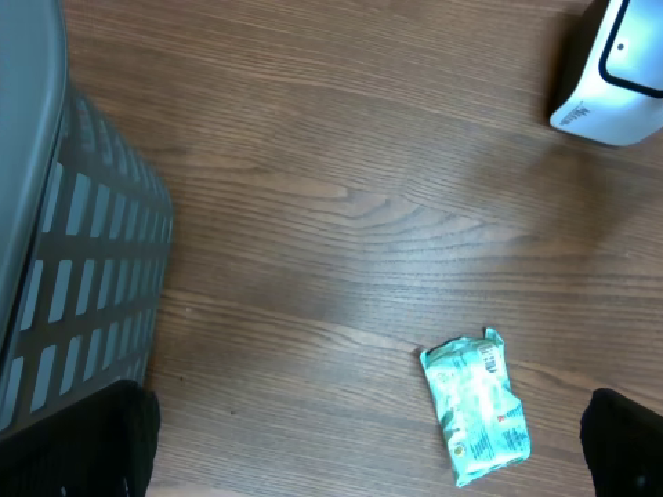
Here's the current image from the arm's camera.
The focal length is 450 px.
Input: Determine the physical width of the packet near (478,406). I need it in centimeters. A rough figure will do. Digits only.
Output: 7
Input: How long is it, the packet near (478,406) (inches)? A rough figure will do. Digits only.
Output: 4
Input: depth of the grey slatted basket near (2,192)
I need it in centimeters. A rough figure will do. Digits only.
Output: 13
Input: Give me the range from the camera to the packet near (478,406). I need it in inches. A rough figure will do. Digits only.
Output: 15
